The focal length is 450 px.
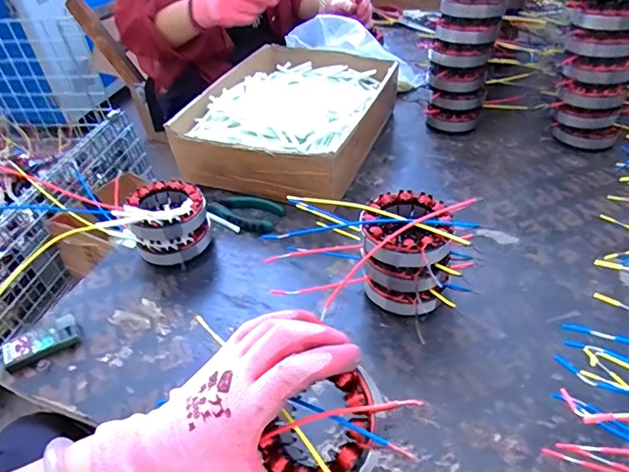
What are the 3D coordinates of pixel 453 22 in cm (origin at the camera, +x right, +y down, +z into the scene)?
(19.3, -29.6, 62.9)

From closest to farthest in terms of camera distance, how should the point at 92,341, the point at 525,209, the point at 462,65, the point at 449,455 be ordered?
the point at 449,455 → the point at 92,341 → the point at 525,209 → the point at 462,65

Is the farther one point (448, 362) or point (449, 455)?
point (448, 362)

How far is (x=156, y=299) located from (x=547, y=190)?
0.511 meters

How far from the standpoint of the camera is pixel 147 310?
19.10 inches

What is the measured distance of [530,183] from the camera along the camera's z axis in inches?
24.27

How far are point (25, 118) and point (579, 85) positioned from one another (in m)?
1.490

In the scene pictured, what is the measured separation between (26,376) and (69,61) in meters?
1.120

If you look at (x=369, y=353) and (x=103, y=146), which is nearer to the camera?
(x=369, y=353)

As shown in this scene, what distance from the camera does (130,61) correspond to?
110.6 cm

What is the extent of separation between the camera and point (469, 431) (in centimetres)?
36.9

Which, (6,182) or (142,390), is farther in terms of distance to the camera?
(6,182)

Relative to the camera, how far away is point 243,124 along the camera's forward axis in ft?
1.926

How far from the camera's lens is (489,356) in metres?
0.419

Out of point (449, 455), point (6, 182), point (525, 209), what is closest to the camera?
point (449, 455)

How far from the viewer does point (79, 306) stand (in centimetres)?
48.9

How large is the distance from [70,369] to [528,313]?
1.480ft

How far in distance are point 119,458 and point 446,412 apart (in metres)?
0.254

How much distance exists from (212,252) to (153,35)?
0.512 meters

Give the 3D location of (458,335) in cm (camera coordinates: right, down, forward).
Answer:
(13.9, 9.6, 43.9)

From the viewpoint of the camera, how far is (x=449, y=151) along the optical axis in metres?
0.688

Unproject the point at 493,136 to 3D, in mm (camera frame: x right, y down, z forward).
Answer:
(282, -156, 715)

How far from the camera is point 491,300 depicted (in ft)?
1.538
